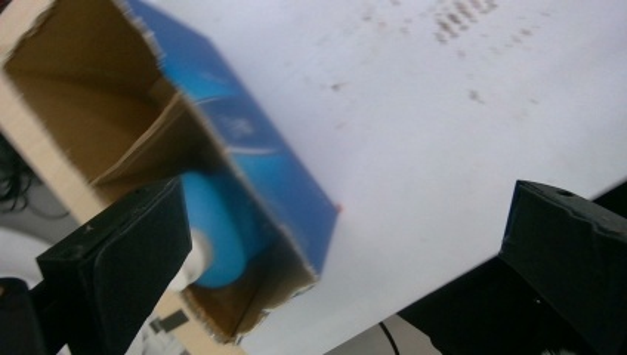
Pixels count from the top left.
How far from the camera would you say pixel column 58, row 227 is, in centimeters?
120.7
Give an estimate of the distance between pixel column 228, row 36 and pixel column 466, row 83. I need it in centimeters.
26.0
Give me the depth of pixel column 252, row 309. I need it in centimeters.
25.8
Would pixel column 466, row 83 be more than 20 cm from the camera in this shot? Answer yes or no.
Yes
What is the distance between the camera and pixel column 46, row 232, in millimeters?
1220
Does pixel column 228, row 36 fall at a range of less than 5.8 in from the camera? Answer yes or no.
No
